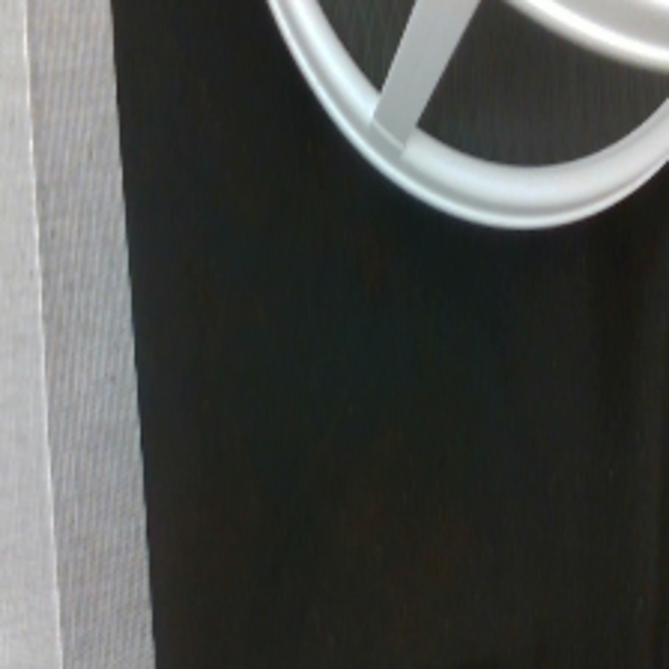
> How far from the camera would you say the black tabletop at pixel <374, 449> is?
0.380 metres.
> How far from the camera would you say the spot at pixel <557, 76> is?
0.393 metres.
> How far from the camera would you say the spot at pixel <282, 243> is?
0.382 metres.
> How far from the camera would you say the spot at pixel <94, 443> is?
0.360 metres.
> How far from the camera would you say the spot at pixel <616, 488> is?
0.396 metres.
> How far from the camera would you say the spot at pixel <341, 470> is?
0.376 metres.
